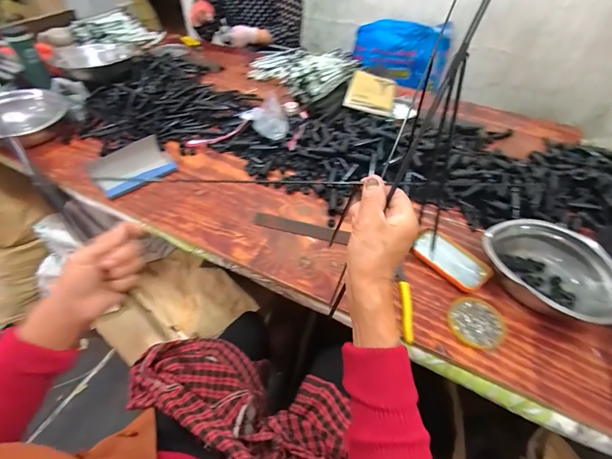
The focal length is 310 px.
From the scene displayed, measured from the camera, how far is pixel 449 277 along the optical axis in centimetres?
56.2

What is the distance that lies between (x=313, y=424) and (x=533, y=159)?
0.852 meters

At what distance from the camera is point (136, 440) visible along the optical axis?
0.449m

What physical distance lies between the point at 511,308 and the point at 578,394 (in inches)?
5.50

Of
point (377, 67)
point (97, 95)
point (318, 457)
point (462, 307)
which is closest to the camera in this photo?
point (318, 457)

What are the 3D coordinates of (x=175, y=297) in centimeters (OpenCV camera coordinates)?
(-39.3, 20.6, 94.5)

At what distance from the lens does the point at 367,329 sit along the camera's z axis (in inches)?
11.43

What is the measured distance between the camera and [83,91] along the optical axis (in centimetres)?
97.4

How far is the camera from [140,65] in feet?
3.619

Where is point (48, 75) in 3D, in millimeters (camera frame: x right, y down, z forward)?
(-803, -482, 981)

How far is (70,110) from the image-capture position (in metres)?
0.908

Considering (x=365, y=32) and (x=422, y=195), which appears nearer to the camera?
(x=422, y=195)

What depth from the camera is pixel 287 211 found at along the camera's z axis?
0.699 meters

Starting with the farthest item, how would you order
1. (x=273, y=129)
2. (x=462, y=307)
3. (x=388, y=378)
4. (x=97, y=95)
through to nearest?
(x=97, y=95)
(x=273, y=129)
(x=462, y=307)
(x=388, y=378)

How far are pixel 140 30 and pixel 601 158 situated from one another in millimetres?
1843

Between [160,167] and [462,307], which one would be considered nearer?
[462,307]

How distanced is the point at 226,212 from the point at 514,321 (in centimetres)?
57.3

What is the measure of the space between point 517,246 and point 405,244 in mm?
424

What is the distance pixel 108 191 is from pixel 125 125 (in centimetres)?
27.2

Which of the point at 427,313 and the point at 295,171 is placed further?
the point at 295,171

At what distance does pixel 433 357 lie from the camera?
50.0cm

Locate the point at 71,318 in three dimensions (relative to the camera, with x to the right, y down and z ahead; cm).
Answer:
(-27.9, 10.7, 37.4)

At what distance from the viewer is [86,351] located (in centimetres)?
127.0
